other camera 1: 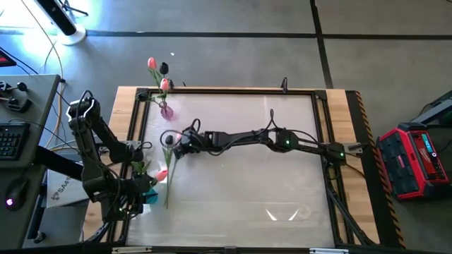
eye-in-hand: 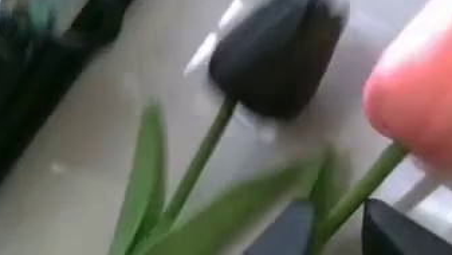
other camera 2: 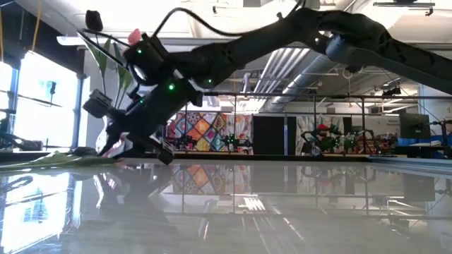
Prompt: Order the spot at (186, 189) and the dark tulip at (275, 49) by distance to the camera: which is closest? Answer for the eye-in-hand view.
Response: The dark tulip at (275, 49)

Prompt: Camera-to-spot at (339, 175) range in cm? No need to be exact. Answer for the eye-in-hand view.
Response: 12 cm

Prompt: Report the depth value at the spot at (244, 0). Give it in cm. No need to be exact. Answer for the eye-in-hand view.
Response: 16 cm

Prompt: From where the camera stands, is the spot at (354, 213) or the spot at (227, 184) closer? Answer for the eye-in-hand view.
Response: The spot at (354, 213)

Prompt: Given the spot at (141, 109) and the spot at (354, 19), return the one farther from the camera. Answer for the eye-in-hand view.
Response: The spot at (141, 109)

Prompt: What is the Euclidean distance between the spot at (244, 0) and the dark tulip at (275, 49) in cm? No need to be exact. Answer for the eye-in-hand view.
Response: 5 cm

